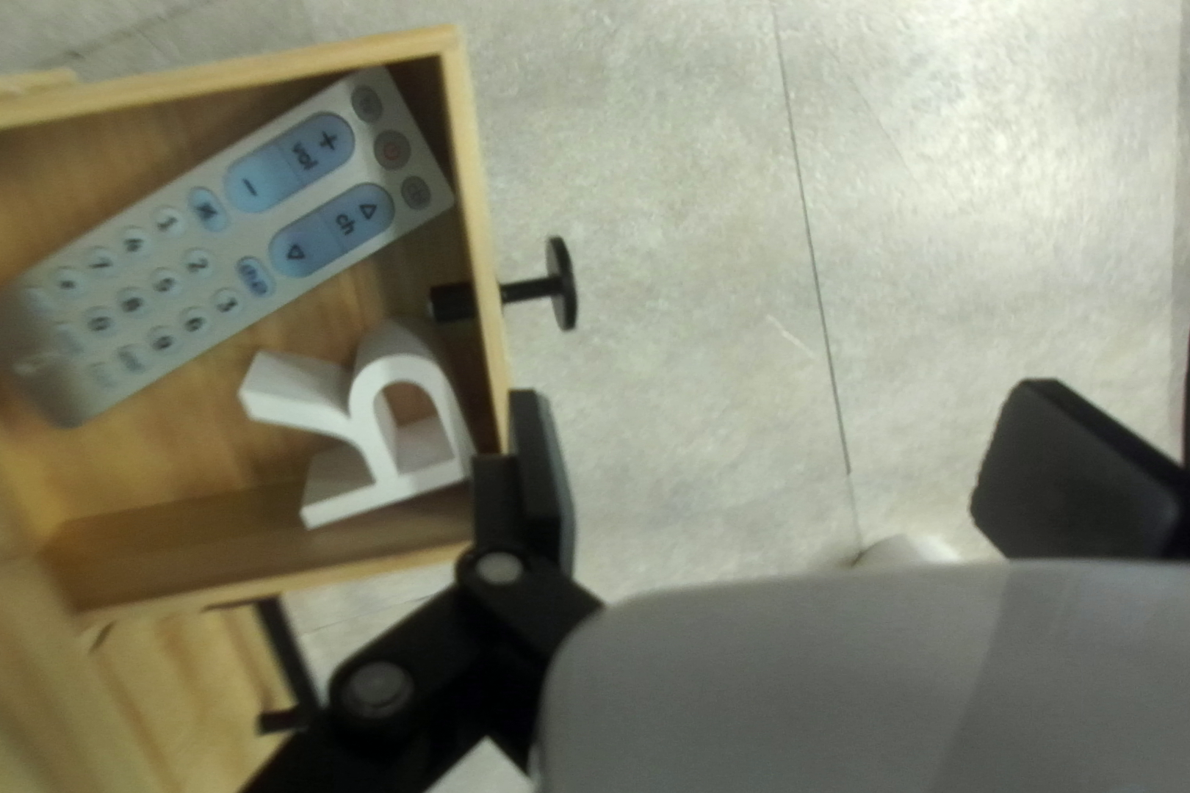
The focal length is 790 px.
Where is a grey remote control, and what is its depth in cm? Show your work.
Location: (210, 243)
Edges: (5, 374), (419, 130)
Span in the image = √((419 − 5)² + (374 − 130)²) = 481 px
Physical span ≈ 15.1 cm
Depth = focal length × physical span / span in the image = 790 × 15.1 / 481 = 24.8 cm
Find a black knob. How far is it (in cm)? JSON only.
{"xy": [563, 285], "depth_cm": 24.9}
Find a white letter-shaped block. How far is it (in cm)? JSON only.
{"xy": [373, 426], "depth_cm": 25.0}
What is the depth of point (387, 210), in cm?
23.6
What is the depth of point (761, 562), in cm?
43.2
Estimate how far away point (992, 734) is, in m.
0.065
